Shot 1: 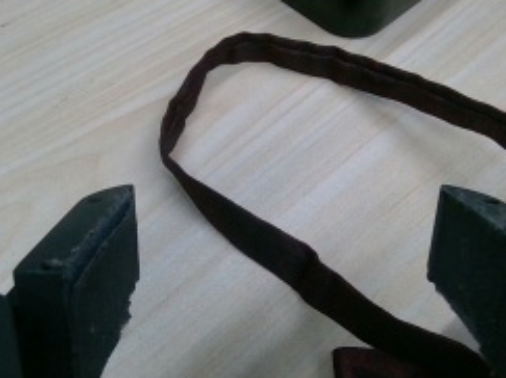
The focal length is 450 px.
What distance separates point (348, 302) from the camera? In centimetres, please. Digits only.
13.8
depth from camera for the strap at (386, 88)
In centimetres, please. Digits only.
18.5
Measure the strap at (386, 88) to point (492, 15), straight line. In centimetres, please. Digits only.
7.7
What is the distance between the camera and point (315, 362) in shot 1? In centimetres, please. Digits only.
13.4
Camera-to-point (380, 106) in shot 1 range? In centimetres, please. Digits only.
18.4
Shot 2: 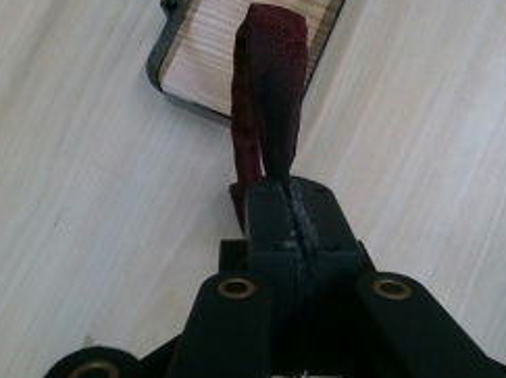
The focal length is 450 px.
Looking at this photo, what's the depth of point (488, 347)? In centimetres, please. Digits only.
28.3
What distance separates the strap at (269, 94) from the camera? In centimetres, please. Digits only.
12.2
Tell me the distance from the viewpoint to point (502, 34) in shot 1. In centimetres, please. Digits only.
20.7
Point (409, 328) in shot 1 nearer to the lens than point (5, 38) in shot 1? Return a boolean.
True
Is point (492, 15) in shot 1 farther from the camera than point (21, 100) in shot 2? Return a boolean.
False
